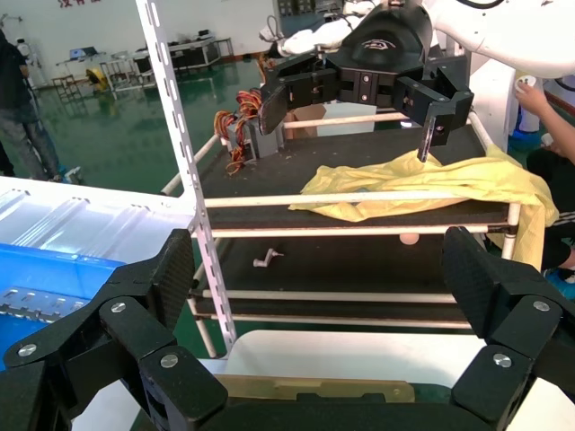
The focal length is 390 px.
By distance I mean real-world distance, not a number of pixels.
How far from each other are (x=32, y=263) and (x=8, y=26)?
6.194m

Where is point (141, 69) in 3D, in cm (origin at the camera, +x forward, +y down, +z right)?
(539.9, -200.4, -200.1)

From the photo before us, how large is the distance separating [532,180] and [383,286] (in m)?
0.575

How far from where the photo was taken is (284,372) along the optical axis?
0.706m

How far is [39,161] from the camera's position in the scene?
3239 mm

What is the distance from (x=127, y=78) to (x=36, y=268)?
566.3 cm

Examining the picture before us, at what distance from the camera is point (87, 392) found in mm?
101

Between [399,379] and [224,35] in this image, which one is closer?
[399,379]

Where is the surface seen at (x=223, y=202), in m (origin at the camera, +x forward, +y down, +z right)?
(1.252, -0.041, -0.204)

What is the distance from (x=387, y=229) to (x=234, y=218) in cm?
47.0

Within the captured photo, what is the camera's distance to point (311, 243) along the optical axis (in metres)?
1.615

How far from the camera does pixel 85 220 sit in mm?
652

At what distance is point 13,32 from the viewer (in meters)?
5.119

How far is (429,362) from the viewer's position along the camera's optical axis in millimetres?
727

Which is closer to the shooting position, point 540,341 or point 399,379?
point 540,341

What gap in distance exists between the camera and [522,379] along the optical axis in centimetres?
7.8

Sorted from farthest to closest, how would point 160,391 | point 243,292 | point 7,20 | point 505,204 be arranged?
point 7,20, point 243,292, point 505,204, point 160,391

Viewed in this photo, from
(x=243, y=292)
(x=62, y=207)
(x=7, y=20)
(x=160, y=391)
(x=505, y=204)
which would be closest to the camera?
(x=160, y=391)

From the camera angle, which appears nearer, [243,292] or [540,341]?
[540,341]

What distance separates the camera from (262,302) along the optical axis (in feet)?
4.573

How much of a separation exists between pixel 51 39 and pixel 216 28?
85.39 inches

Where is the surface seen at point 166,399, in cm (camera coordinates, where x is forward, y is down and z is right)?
(7.8, 3.7, -2.4)

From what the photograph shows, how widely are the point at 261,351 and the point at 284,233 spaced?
483mm
